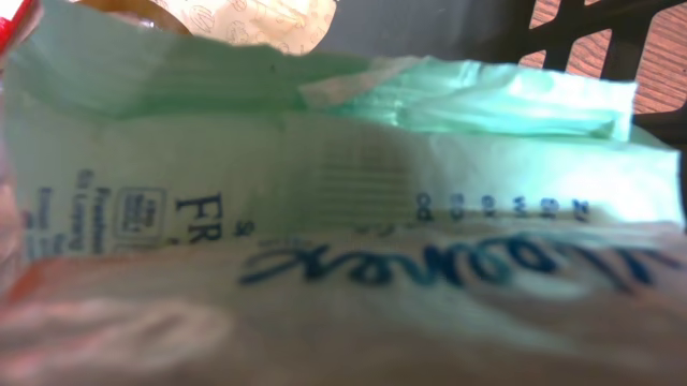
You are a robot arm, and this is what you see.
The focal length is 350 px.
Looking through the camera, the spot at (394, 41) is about 142mm away.
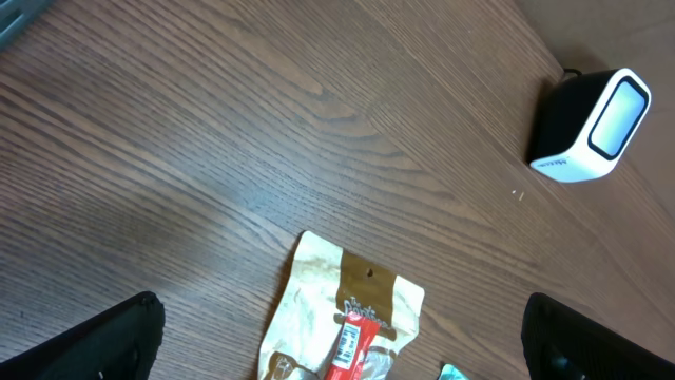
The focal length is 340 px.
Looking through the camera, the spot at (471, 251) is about 388mm away.
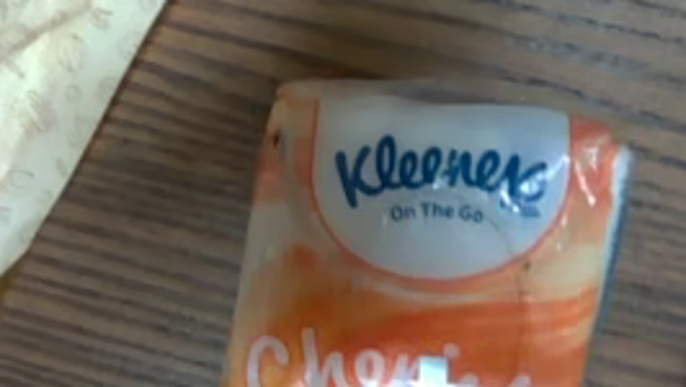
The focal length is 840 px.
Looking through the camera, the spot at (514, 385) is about 122mm away.
